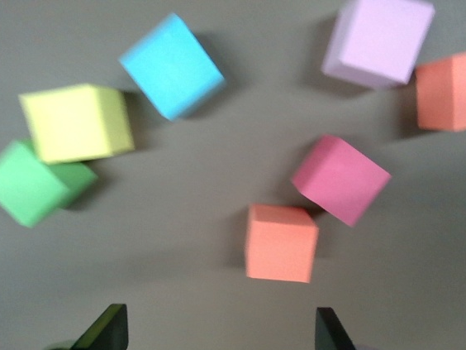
> To bring the orange block located at [282, 233] to the green cube located at [30, 188], is the motion to the right or to the left in the image?
Left
> Is the pink cube located at [335, 177] within reach for the gripper fingertips if they can only go 70 mm in a straight line? Write 1 for yes and 0 for no.
0
> quick one: in the image, would the pink cube located at [335, 177] go down or up to get to the orange block located at [282, 233]?
Down
